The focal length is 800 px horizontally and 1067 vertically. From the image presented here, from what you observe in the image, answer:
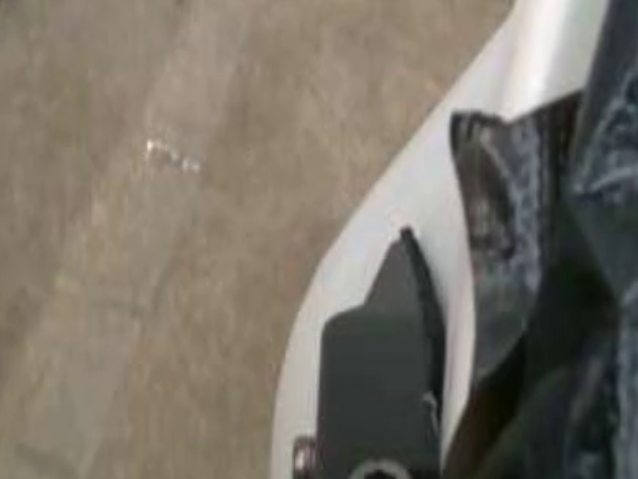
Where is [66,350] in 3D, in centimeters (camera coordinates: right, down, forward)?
(-17.8, 5.9, 57.7)

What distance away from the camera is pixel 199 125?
734mm

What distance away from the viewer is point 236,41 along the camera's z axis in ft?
2.669

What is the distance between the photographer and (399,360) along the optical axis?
0.379ft

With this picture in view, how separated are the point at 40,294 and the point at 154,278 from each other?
0.085 meters

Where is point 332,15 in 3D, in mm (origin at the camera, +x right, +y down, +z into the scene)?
(16, -183, 891)

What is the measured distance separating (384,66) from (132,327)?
39.6 centimetres

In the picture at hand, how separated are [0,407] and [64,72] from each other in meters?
0.254

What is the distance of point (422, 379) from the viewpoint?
112mm

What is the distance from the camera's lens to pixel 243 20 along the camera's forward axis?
83.2 centimetres

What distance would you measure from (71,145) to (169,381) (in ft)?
0.598

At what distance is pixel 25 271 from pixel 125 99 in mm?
168

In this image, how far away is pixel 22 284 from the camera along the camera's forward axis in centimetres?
59.1

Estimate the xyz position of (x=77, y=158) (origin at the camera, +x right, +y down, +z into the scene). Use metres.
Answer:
(-0.195, -0.049, 0.668)

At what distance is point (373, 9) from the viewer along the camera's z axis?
929 mm

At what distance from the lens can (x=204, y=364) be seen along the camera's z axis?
608 millimetres

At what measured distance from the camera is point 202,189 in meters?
0.698
